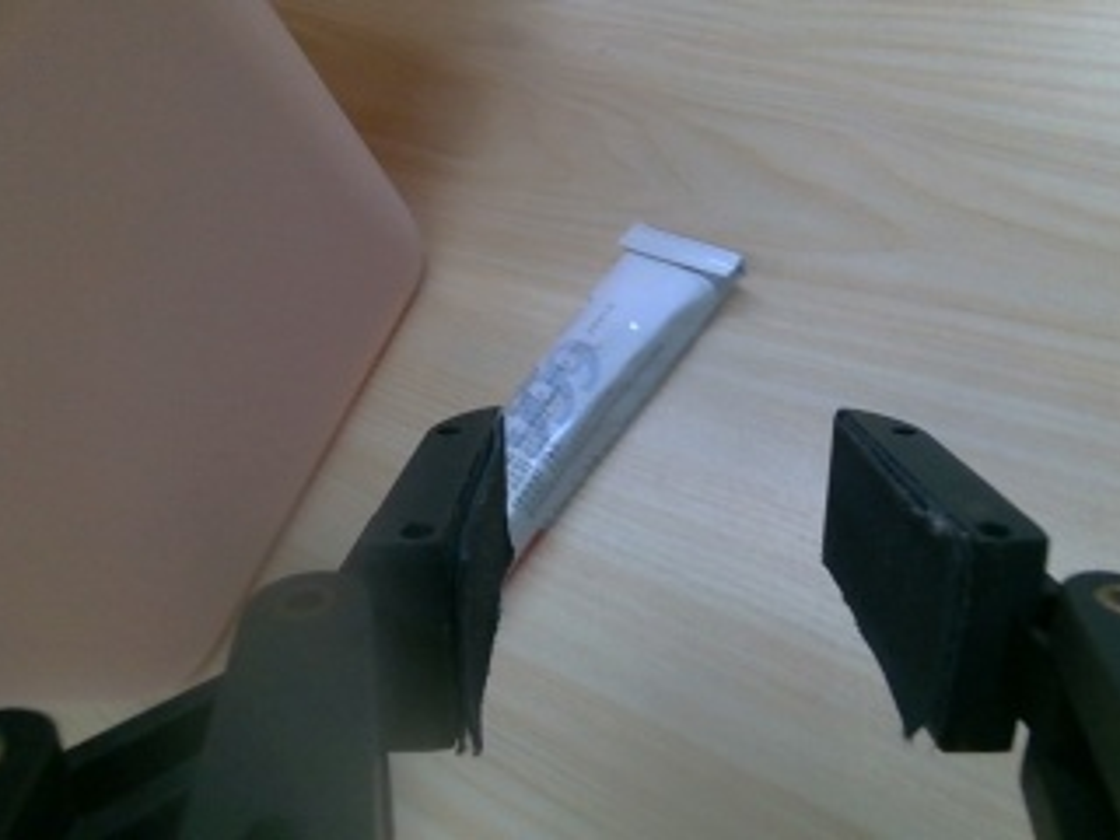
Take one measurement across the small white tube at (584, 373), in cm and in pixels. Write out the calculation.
True span ≈ 2.4 cm
Edge pixels: (552, 351), (635, 409)
Span in pixels = √((635 - 552)² + (409 - 351)²) = 101 px
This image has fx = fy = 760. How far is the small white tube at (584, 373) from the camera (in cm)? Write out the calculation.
Distance = focal length · true span / span in pixels = 760 · 2.4 / 101 = 18.1 cm
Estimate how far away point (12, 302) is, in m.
0.122
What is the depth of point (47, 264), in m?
0.124
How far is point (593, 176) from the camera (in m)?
0.213
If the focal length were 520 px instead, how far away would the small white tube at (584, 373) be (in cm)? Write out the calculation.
Distance = focal length · true span / span in pixels = 520 · 2.4 / 101 = 12.4 cm
